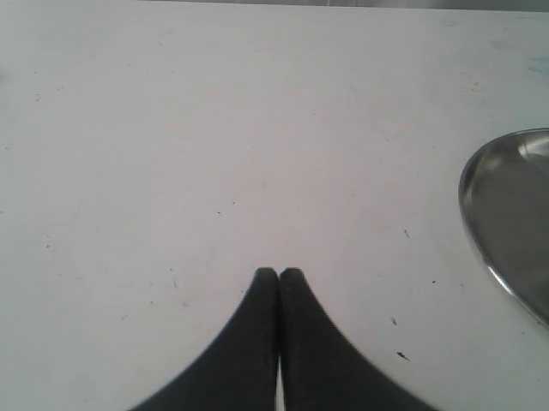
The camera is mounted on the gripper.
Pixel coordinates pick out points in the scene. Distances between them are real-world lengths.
Input: Kindly provide the distance between the spot at (x=479, y=22) and the spot at (x=157, y=311). Write numbers in words.
Output: sixty-three centimetres
Input: How far away from the viewer does the spot at (x=169, y=140) sit? Write numbers in words.
Output: thirty-nine centimetres
Input: Which object has the greater depth, the spot at (x=157, y=311) or the spot at (x=479, y=22)?
Output: the spot at (x=479, y=22)
Input: Can you measure the spot at (x=327, y=166) to the spot at (x=206, y=310)? Write numbers in words.
Output: seventeen centimetres
Input: I want to know how far the spot at (x=216, y=362) is from the camera. Write numbers in words.
Output: seven centimetres
